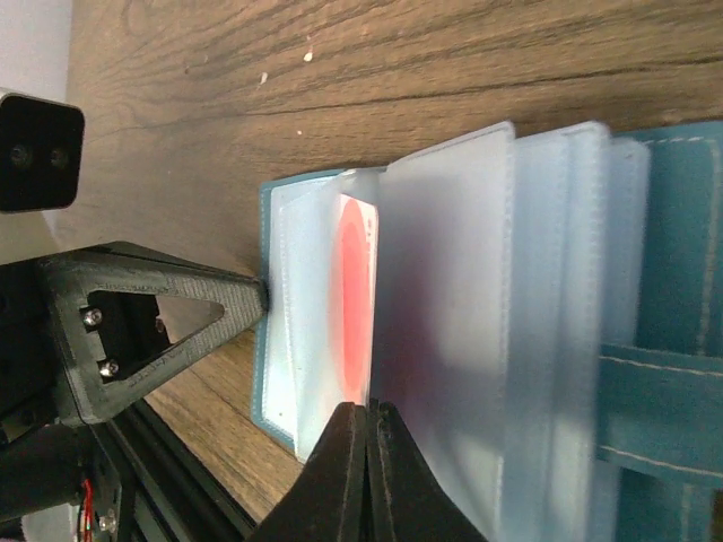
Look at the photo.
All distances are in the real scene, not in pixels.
Going straight from the spot at pixel (x=34, y=25) to the spot at pixel (x=442, y=210) covers 657 mm.
The distance from the camera to the spot at pixel (x=442, y=210) is 104 mm.
The camera's distance to the spot at pixel (x=610, y=42) comes out to 97 mm.
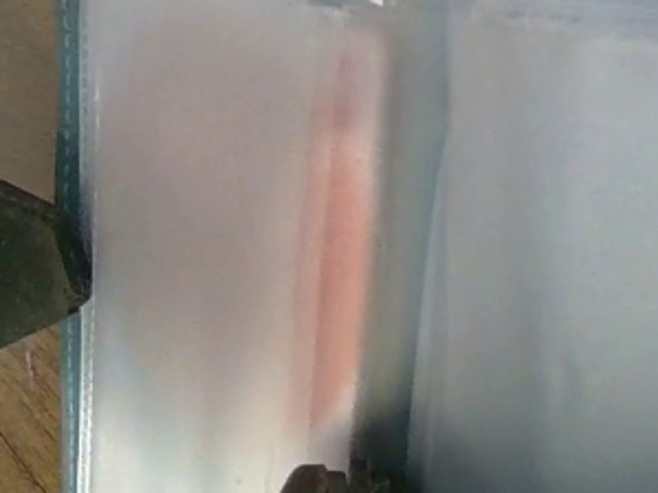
Going straight from the spot at pixel (x=49, y=412) to the spot at pixel (x=531, y=256) covers 126 mm.
The distance from the camera to the spot at pixel (x=340, y=364) is 92 mm.
The camera's distance to the spot at pixel (x=384, y=450) comes out to 90 mm.
